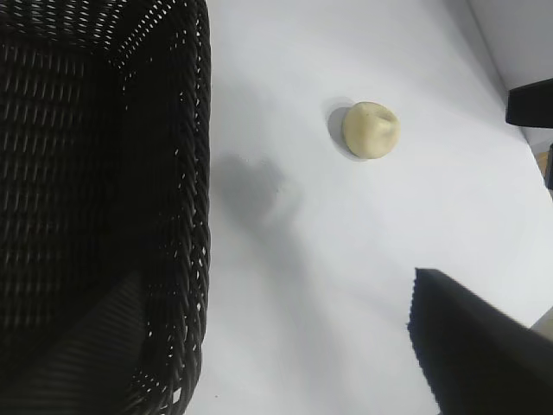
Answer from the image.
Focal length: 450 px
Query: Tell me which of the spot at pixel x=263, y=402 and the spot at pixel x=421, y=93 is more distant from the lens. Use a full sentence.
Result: Depth comparison of the spot at pixel x=263, y=402 and the spot at pixel x=421, y=93: the farther is the spot at pixel x=421, y=93.
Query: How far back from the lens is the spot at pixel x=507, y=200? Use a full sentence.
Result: From the lens, the spot at pixel x=507, y=200 is about 735 mm away.
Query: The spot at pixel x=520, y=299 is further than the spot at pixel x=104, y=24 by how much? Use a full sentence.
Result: The depth of the spot at pixel x=520, y=299 exceeds that of the spot at pixel x=104, y=24 by 291 mm.
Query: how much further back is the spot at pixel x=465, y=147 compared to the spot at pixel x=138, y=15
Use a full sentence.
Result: Taking the spot at pixel x=138, y=15 as the reference, the spot at pixel x=465, y=147 is farther away by 343 mm.
